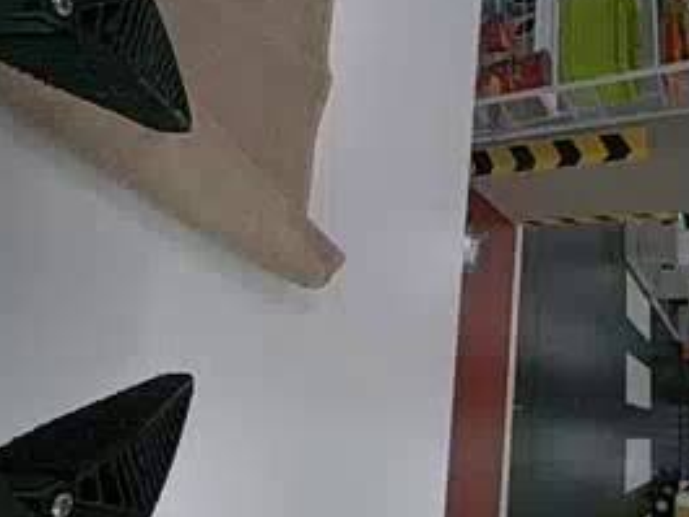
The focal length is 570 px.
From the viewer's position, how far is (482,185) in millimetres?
2597

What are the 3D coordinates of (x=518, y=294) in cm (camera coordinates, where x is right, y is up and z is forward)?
(99.9, -20.8, 314.7)

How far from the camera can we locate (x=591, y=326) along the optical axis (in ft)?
15.419

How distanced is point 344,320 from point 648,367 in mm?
8291

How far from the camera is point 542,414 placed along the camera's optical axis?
344.4cm

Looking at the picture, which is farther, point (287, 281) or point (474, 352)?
point (474, 352)

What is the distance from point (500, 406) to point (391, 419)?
8.341 feet

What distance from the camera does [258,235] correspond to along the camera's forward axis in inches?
13.45

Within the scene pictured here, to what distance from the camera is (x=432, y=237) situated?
1.913 feet

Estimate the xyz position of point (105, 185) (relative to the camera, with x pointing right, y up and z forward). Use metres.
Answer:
(-0.123, 0.038, 0.307)

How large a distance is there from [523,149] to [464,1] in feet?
5.708

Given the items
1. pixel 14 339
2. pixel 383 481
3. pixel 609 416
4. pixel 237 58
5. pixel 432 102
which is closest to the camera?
pixel 14 339

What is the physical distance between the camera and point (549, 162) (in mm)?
2270

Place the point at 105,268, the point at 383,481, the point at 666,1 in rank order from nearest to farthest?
the point at 105,268 → the point at 383,481 → the point at 666,1

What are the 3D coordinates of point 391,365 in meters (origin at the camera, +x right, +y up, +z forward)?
(0.043, -0.096, 0.511)

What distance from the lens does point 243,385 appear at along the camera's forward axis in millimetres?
376

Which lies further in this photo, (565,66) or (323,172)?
(565,66)

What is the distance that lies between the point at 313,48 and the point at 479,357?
242.6 centimetres

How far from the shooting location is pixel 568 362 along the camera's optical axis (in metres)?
4.005

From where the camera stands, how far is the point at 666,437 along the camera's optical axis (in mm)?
8868

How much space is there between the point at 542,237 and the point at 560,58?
214.2 cm

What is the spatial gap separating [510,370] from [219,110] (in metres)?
2.939

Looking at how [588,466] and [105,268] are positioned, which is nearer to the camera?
[105,268]
